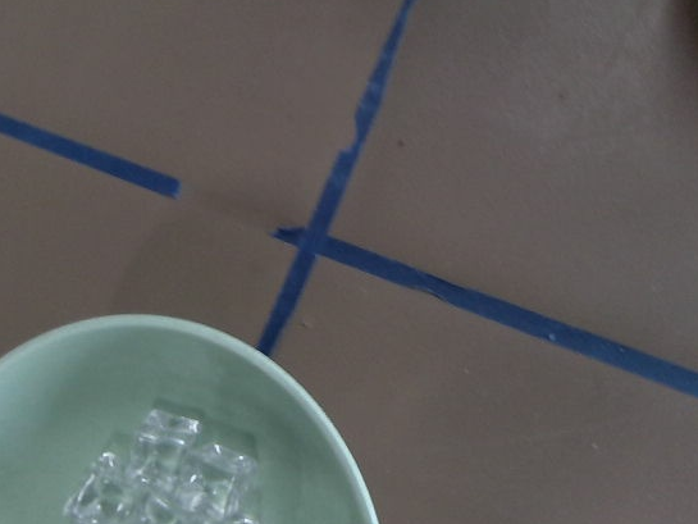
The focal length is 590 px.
Could you work out the distance between the spot at (222, 188) and the spot at (140, 85) (mm)? Leave out the unit.
72
Could you work out the distance between the spot at (395, 474) and the spot at (258, 197) (mm)? Leave out the unit.
139
Could you work out the distance between the spot at (582, 192) and the spot at (72, 335) (mm)? Leave out the unit.
211
the depth at the spot at (395, 474) (mm)? Leave out the unit.
256
Is the distance from the camera to the spot at (72, 335) greater than the distance to the spot at (258, 197)? Write 1 for yes and 0 for no.
0
Compute the depth difference, the spot at (222, 188) minus the spot at (129, 424). Give it in mm. Leave out the unit.
79
